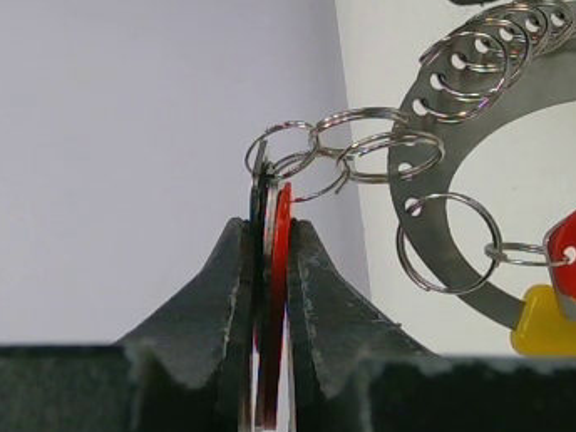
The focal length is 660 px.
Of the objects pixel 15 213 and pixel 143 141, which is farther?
pixel 143 141

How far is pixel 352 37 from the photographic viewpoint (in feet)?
2.462

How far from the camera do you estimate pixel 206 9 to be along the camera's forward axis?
79.8cm

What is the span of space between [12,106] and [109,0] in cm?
17.5

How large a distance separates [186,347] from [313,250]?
1.93 inches

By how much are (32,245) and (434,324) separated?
414mm

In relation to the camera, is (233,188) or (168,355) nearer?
(168,355)

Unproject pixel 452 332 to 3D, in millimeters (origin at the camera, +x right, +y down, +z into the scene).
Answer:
(135, 95, 552)

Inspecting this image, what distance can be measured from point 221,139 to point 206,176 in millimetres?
49

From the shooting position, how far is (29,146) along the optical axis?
71.2 centimetres

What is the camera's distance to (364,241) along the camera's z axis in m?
0.742

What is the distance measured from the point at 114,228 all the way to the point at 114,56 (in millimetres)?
208

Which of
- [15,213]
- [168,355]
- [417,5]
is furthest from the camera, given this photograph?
[15,213]

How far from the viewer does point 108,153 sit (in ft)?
2.392

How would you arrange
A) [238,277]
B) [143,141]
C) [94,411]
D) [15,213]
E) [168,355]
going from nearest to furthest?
[94,411] < [168,355] < [238,277] < [15,213] < [143,141]

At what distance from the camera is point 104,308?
2.264 ft

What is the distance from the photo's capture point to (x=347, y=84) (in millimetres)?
776

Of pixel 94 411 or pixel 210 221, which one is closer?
pixel 94 411

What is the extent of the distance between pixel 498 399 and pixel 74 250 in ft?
2.314

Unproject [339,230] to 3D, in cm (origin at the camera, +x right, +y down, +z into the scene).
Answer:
(5.8, 1.5, 75.5)

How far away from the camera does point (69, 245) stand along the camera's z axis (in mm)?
697

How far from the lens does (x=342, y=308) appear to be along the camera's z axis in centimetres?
9.4

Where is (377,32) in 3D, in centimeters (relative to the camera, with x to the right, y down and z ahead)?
(9.4, -19.3, 67.7)
